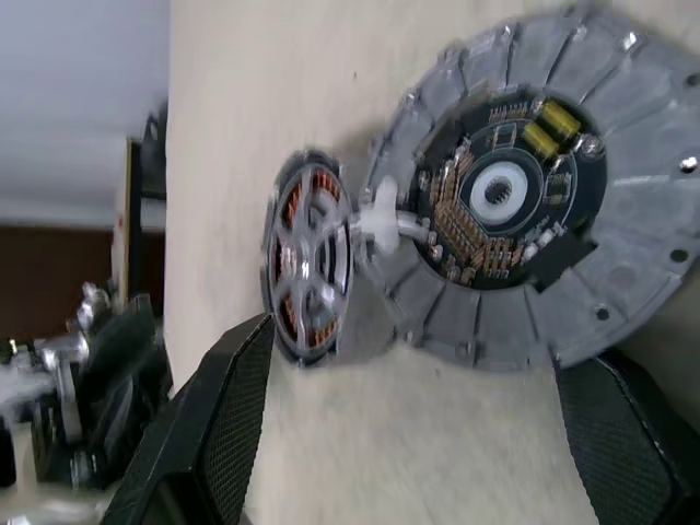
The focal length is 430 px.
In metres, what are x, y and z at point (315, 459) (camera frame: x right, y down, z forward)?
(-0.012, 0.081, 0.176)

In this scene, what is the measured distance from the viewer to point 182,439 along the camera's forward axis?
0.207ft

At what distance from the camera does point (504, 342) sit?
0.087m

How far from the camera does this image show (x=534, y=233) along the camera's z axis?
86 mm

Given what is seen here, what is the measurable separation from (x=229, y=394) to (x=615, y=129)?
0.082m

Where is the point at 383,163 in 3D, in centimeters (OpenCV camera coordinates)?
(1.0, -2.5, 10.9)

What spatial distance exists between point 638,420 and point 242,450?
2.60 inches

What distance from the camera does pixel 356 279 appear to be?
0.115 metres

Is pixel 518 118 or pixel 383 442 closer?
pixel 518 118

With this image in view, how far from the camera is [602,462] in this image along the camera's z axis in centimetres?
7.4

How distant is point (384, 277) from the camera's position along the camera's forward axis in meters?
0.104

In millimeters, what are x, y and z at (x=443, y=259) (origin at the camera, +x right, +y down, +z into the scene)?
(23, -1, 100)

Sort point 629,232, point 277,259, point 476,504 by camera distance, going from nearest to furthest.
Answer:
1. point 629,232
2. point 476,504
3. point 277,259

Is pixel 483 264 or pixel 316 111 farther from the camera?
pixel 316 111

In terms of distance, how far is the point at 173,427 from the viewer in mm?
66

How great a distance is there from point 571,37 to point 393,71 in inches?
2.66

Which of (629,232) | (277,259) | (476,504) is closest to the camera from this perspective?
(629,232)

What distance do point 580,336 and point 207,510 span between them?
0.223 feet

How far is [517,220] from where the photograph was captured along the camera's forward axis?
0.089 m

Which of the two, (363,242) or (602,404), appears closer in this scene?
(602,404)

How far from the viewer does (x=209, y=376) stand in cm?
7.5

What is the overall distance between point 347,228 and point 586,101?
61mm

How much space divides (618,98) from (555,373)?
0.054m
